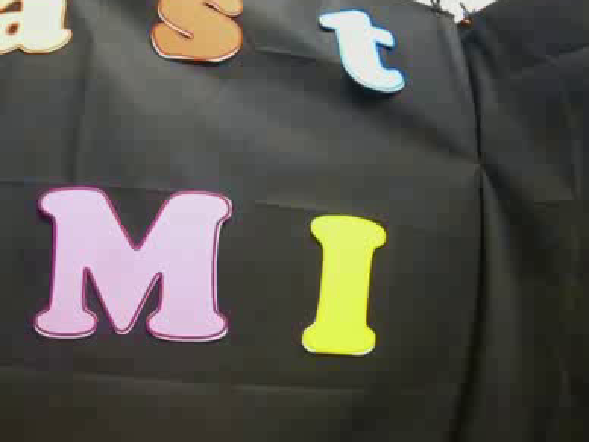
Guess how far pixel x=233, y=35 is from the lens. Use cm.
~103.5 cm
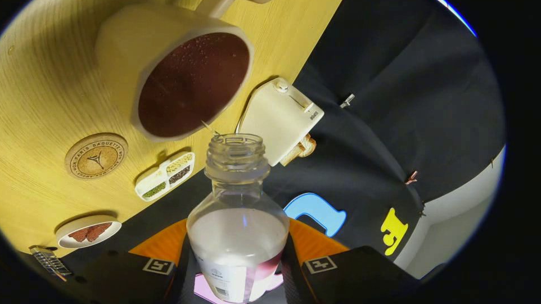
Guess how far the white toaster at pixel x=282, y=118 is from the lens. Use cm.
~38.4 cm
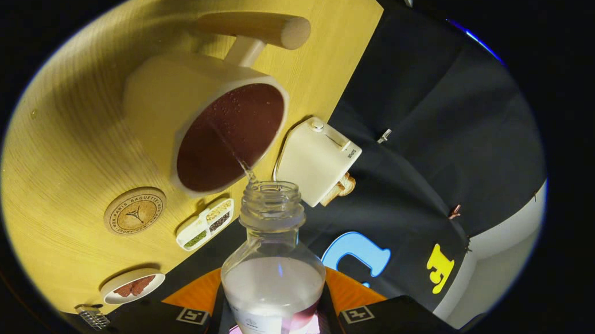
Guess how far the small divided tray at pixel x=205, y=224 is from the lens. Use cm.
~30.2 cm
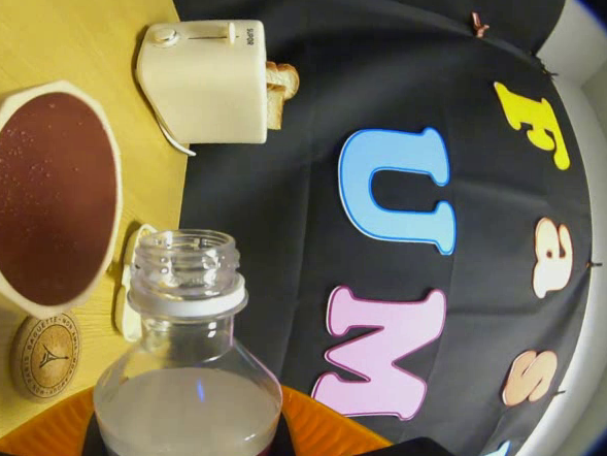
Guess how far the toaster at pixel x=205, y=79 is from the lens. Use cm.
~33.1 cm
